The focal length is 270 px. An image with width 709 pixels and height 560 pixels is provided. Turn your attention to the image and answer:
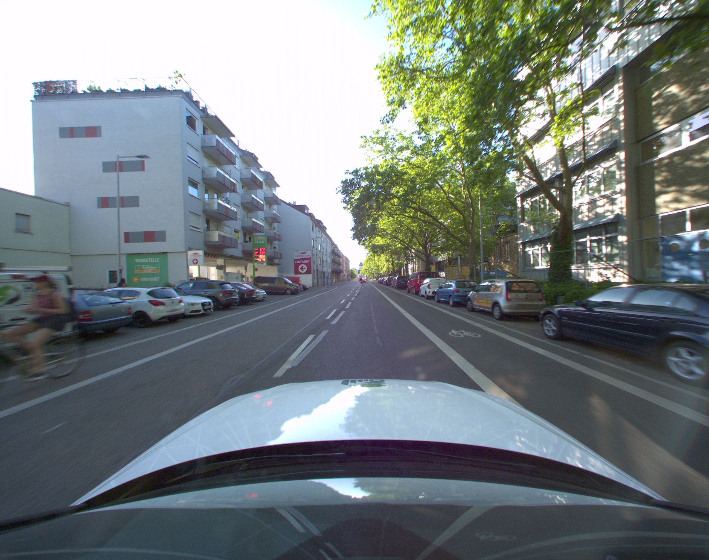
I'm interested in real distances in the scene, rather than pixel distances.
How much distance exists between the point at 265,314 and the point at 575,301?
1068 centimetres

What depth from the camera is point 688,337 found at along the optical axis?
3719 mm

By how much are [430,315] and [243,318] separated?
7.48 m

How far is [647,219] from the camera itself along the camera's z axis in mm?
13310

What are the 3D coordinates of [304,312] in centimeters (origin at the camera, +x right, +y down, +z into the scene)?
(-238, 148, 1161)

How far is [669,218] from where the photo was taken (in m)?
13.3

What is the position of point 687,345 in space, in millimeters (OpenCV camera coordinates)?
(4656, 941, 3762)

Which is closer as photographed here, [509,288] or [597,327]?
[597,327]

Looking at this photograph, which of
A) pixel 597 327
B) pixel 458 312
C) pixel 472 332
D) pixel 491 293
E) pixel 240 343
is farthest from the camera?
pixel 458 312

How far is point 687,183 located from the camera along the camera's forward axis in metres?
11.2

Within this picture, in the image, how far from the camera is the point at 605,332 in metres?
5.01

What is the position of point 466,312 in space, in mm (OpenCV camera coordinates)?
(4419, 1375, 10923)

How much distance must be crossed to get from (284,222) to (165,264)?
27032mm

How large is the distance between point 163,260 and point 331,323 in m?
19.6

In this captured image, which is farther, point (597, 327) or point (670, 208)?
point (670, 208)

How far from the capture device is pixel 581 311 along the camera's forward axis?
5.61 meters

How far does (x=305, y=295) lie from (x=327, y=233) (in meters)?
45.5

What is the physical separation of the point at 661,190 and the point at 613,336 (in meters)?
12.7

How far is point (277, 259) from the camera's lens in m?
43.9

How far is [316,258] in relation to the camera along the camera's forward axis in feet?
175

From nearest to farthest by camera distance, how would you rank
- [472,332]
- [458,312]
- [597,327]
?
1. [597,327]
2. [472,332]
3. [458,312]

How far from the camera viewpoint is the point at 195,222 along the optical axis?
2266cm

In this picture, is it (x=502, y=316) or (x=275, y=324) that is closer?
(x=275, y=324)
